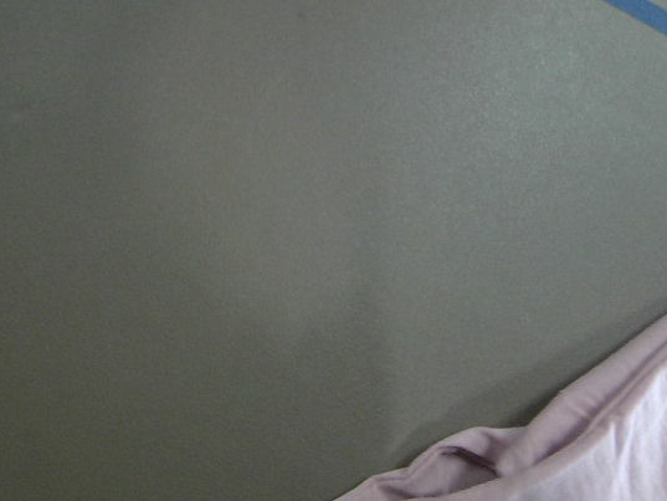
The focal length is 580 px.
Report the depth value at the spot at <523, 340>. In cm, please. Answer in JSON.

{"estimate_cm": 18.9}

Report the depth value at the spot at <646, 199>. In cm, please. Answer in JSON.

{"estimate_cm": 20.8}

Report the depth value at the spot at <637, 149>. In cm, please. Answer in JSON.

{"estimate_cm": 21.0}

Report the depth value at the spot at <554, 68>. In cm, please. Answer in JSON.

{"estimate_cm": 20.6}

Report the depth value at the spot at <442, 19>. In cm, please. Answer in JSON.

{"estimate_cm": 19.9}

Report the depth value at the spot at <76, 169>. In cm, please. Answer in JSON.

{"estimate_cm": 16.4}

Guess how far the spot at <167, 4> is from the lens. In cm, please. Answer in JSON.

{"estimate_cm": 17.8}

If you stretched a string from the spot at <554, 68> straight to the spot at <442, 19>, how long would it be (cm)? Answer in JSON.

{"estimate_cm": 4.4}

